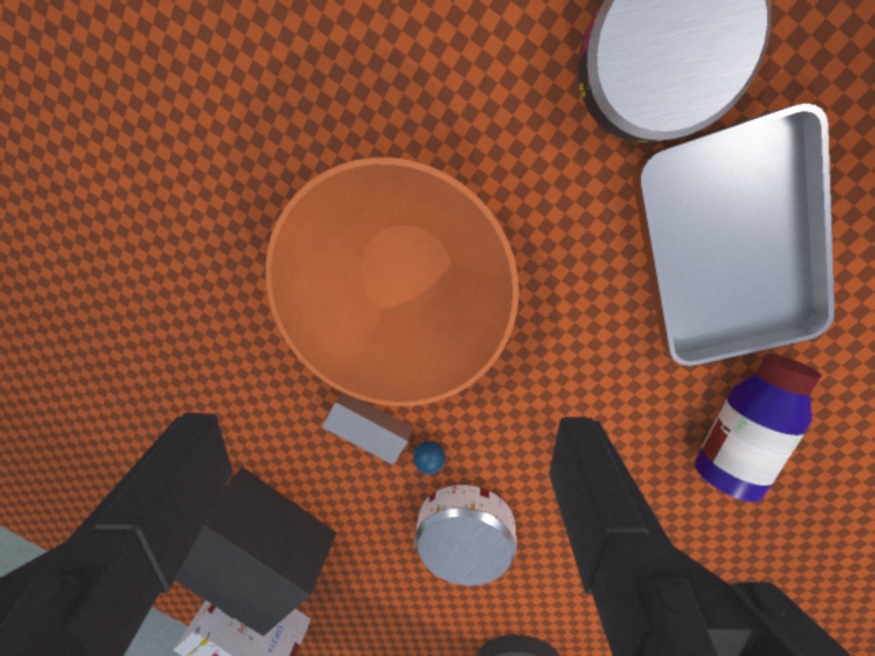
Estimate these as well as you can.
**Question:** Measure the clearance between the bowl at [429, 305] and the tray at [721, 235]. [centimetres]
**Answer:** 9.0 cm.

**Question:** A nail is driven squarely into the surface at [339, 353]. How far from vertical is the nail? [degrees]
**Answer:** 57°.

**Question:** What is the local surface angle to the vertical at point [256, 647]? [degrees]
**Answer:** 0°.

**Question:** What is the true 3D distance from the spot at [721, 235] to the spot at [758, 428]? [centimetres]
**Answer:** 12.5 cm.

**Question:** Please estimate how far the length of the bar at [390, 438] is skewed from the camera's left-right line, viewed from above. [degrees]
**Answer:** 29°.

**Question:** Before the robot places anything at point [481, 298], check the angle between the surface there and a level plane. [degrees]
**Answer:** 52°.

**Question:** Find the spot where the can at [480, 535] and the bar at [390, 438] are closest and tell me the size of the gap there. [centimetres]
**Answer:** 5.0 cm.

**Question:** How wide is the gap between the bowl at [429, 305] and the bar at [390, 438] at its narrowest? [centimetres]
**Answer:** 5.2 cm.

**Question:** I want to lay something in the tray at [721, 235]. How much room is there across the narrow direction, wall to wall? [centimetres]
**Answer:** 9.0 cm.

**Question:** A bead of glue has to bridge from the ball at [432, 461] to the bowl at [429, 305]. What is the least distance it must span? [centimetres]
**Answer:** 7.4 cm.

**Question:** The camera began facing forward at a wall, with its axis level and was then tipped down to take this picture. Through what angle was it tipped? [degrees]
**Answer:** 67°.

